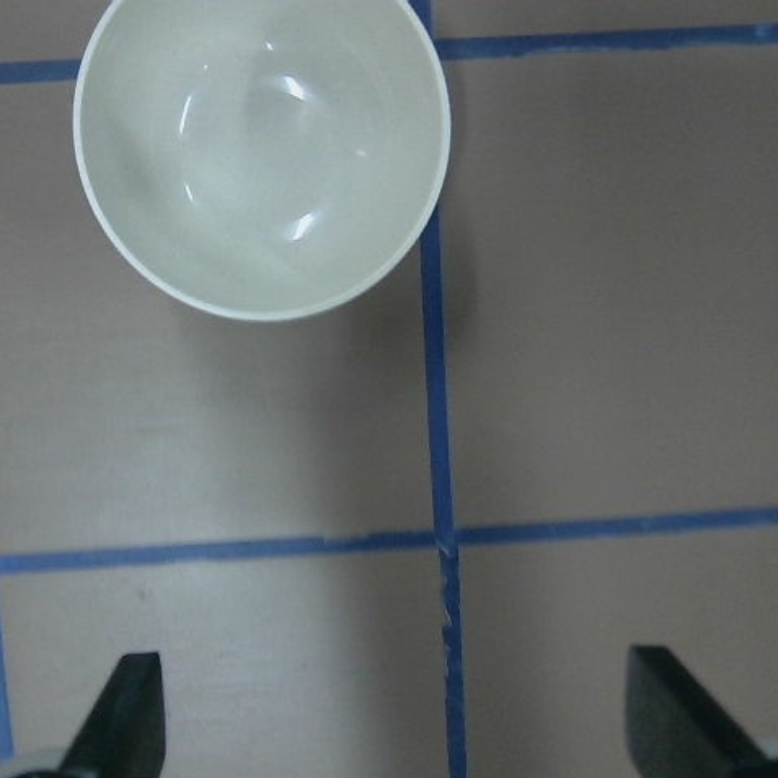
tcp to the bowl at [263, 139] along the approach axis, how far 0.229 m
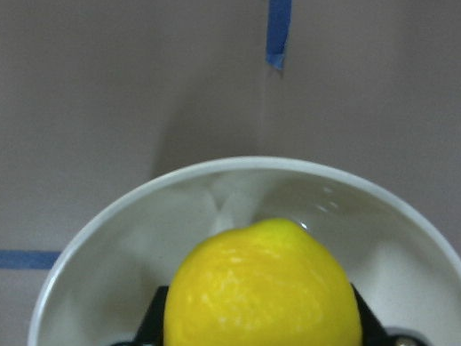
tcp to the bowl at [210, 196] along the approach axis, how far 0.057 m
